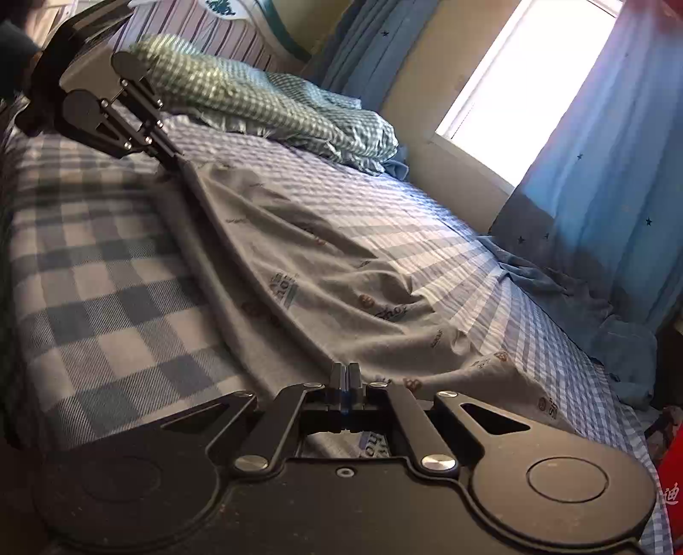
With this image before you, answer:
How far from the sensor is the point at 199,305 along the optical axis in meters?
0.213

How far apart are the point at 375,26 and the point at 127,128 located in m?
1.538

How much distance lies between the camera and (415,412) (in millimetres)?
79

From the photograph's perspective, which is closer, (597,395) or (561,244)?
(597,395)

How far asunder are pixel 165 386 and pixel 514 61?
1.747 metres

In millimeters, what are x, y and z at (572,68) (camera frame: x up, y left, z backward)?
(1057, -1058, -916)

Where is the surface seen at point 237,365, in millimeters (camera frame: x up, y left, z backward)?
(-45, 69, -193)

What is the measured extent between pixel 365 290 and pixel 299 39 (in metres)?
1.696

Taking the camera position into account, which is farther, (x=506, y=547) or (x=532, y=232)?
(x=532, y=232)

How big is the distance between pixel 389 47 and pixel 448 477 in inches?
67.06

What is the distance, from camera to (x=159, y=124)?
251 millimetres

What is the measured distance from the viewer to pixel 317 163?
0.791 m

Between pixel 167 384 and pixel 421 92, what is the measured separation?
1618 mm

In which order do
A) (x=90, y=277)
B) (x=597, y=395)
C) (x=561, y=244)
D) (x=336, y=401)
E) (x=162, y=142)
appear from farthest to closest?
(x=561, y=244) → (x=597, y=395) → (x=162, y=142) → (x=90, y=277) → (x=336, y=401)

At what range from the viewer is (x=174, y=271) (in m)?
0.224

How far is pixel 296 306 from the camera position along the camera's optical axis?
0.868ft

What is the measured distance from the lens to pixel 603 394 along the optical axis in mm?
573

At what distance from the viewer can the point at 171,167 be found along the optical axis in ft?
0.901

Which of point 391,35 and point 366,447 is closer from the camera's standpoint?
point 366,447

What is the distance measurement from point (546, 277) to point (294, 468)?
1190 millimetres

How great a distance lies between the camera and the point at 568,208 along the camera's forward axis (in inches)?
43.12

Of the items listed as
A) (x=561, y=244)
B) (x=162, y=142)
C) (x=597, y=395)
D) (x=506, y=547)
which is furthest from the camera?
(x=561, y=244)

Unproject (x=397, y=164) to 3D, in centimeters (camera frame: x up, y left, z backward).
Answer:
(55.7, -22.1, -128.1)
